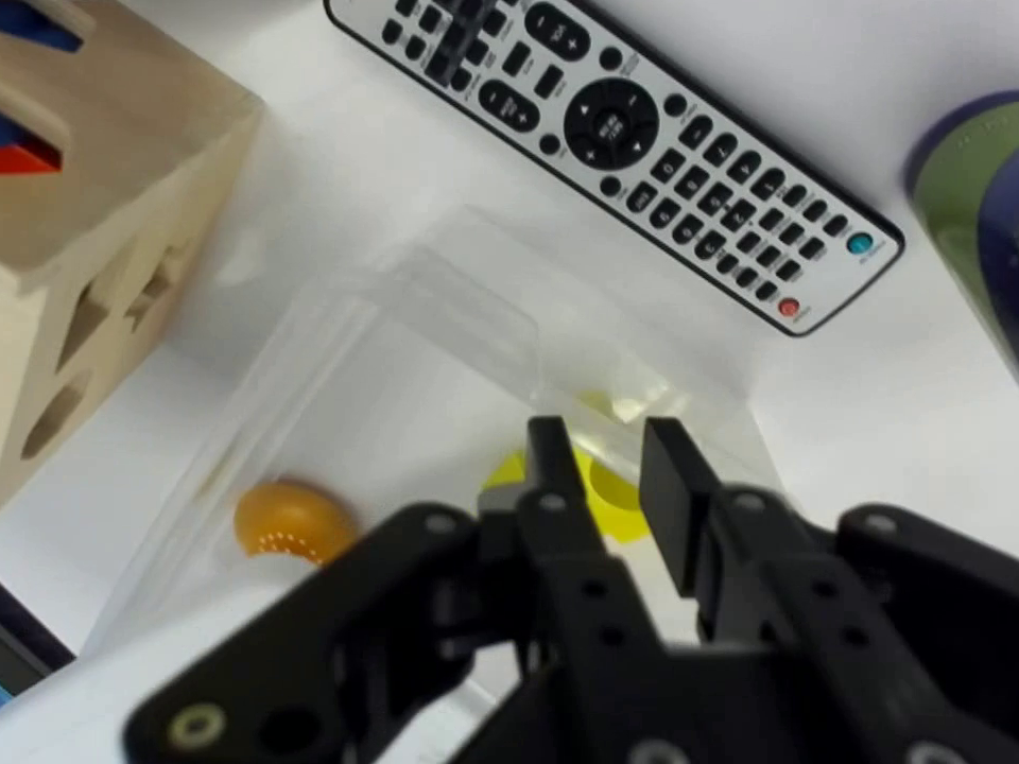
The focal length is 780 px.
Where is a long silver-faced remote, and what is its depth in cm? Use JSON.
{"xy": [640, 175], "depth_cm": 25.9}
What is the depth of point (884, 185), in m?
0.262
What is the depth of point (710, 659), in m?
0.094
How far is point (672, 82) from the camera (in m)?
0.240
